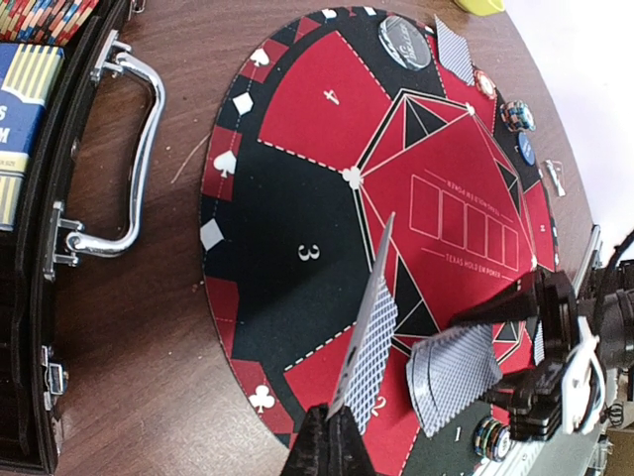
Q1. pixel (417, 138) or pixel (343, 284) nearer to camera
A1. pixel (343, 284)

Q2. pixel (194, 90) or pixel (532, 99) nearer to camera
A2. pixel (194, 90)

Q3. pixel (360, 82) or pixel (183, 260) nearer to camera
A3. pixel (183, 260)

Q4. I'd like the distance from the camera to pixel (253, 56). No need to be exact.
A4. 193mm

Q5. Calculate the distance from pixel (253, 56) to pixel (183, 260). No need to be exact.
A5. 140mm

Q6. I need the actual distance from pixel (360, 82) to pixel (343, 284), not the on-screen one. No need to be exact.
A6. 157mm

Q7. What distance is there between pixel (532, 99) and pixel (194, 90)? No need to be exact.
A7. 564mm

